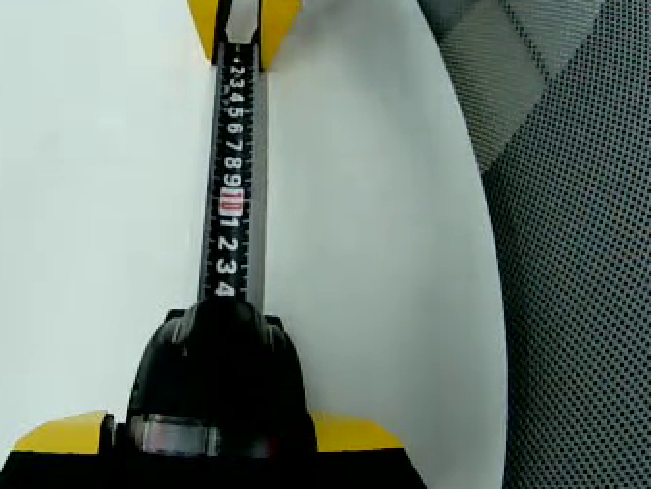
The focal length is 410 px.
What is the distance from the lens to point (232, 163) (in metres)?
0.194

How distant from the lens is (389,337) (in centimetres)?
18.4

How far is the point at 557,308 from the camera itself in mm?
204

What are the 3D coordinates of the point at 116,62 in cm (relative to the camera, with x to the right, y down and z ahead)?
(-12.2, -11.1, 20.7)

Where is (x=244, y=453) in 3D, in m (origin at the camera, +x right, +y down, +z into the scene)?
(-0.015, 0.046, 0.080)

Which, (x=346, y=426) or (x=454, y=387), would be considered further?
(x=454, y=387)

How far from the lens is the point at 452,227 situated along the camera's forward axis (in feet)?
0.695

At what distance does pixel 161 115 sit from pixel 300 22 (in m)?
0.118

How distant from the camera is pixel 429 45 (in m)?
0.264

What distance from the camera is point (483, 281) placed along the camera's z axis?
8.08 inches

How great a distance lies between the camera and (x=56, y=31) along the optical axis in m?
0.208

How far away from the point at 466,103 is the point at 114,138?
0.238m

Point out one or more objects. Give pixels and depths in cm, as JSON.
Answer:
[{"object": "case", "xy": [213, 439], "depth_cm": 8.0}]

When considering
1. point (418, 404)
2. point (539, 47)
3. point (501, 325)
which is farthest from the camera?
point (539, 47)

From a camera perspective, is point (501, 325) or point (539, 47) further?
point (539, 47)

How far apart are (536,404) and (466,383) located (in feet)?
0.189

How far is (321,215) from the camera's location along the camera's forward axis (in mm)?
198

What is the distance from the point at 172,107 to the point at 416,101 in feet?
0.477
